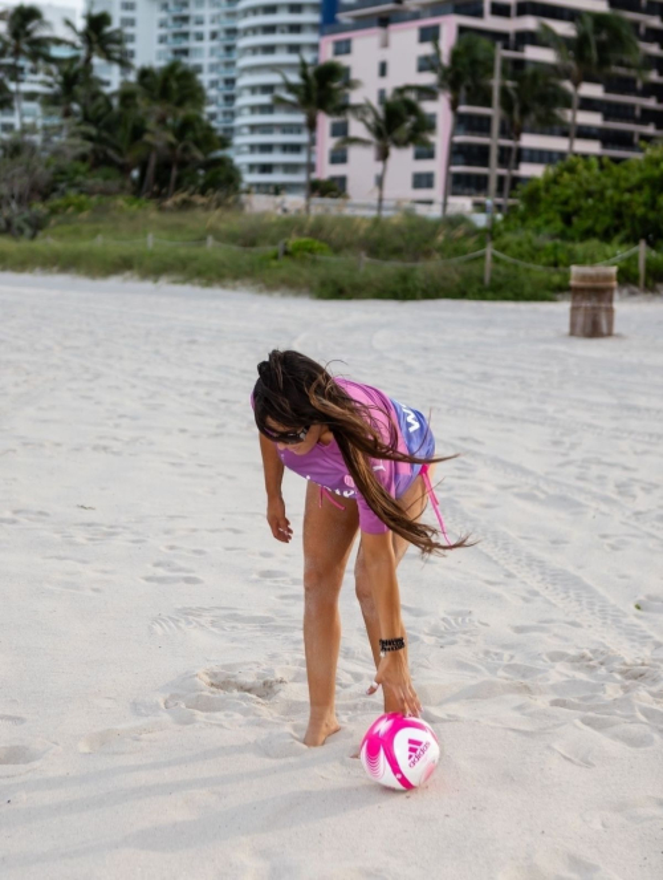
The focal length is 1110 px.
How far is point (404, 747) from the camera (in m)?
3.03
